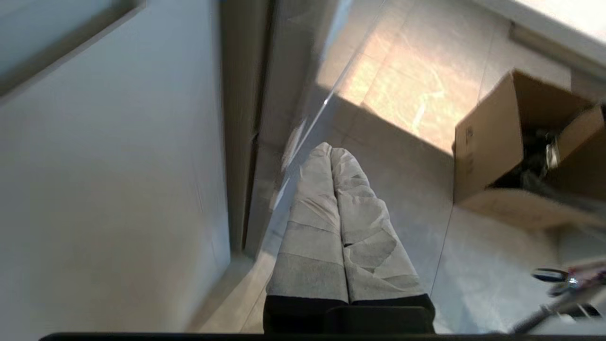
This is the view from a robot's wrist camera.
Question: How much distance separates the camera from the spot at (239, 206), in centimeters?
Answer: Looks like 65.8 cm.

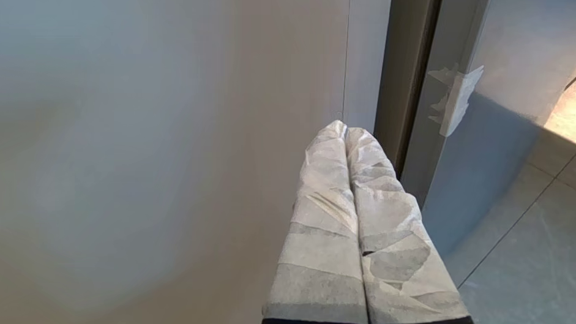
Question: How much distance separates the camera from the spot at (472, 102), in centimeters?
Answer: Looks like 48.6 cm.

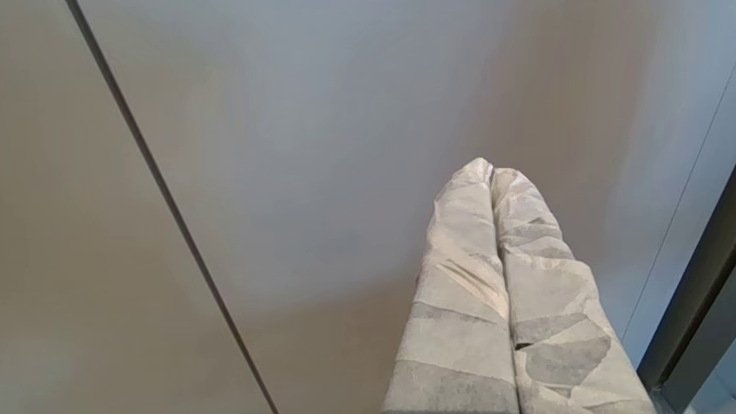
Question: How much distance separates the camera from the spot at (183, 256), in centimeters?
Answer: Looks like 38.5 cm.

